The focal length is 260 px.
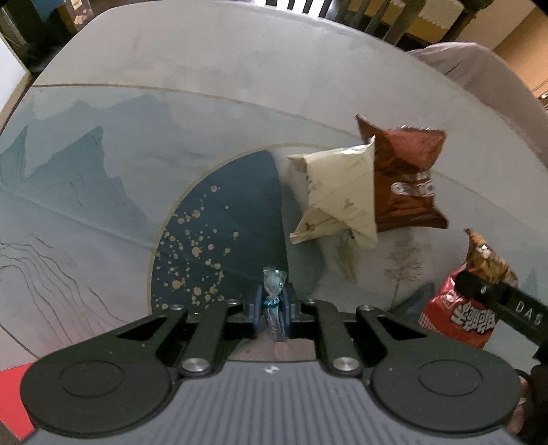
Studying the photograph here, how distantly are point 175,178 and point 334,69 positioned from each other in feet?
0.65

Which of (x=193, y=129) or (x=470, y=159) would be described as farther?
(x=470, y=159)

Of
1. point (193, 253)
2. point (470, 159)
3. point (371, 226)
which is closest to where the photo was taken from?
point (371, 226)

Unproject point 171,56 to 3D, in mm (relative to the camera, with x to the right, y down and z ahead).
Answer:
(-107, -183, 213)

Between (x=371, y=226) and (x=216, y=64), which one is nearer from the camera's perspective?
(x=371, y=226)

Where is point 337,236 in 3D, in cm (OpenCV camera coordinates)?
(5.1, 0.6, 19.5)

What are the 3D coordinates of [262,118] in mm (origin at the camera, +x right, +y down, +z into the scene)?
(-7, -95, 208)

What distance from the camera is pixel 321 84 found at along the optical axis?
0.22 metres

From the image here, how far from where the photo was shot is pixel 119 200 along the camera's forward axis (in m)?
0.18

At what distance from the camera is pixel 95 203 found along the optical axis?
0.585 ft

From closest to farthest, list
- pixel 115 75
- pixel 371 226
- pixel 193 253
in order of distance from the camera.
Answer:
pixel 371 226 → pixel 193 253 → pixel 115 75

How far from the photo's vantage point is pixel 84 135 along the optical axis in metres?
0.19

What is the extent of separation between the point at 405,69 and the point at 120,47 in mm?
356

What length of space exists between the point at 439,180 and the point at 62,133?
393 mm

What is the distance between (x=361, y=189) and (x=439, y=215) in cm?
7.9

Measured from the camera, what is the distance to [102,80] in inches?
7.86

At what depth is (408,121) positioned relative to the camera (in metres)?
0.23

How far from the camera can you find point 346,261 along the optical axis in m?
0.19

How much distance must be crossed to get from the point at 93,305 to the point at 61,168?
13.3 centimetres

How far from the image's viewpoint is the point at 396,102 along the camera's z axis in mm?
232

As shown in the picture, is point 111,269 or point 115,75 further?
point 115,75

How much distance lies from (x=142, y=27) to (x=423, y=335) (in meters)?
0.39

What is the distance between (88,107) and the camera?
192 mm
